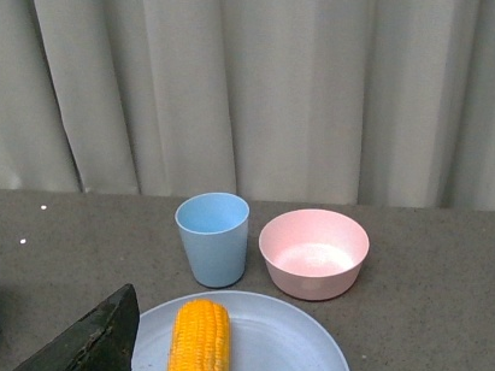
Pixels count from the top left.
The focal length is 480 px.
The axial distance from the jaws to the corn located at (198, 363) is 0.18 metres.
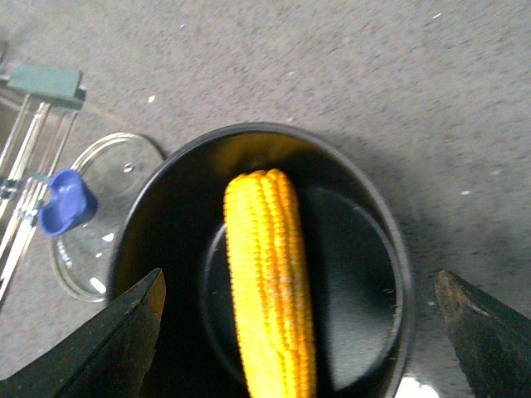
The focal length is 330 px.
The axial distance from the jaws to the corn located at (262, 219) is 0.09 metres.
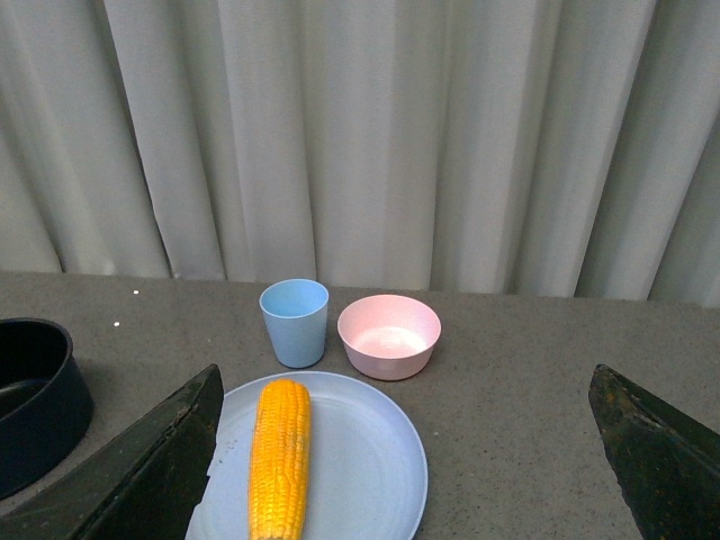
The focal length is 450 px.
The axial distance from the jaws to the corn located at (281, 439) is 0.18 metres.
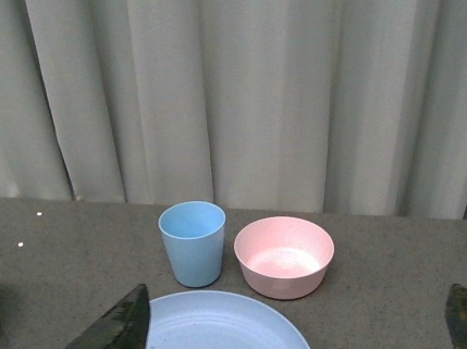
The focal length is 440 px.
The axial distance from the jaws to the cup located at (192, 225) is 0.38 metres.
